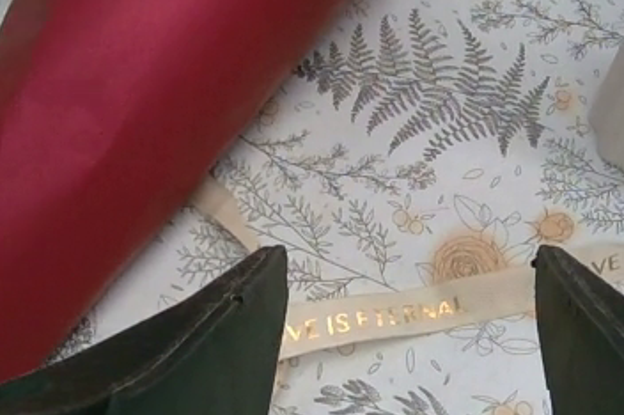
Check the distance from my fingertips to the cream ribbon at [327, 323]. 23.3cm
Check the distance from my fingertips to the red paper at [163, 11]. 23.1cm
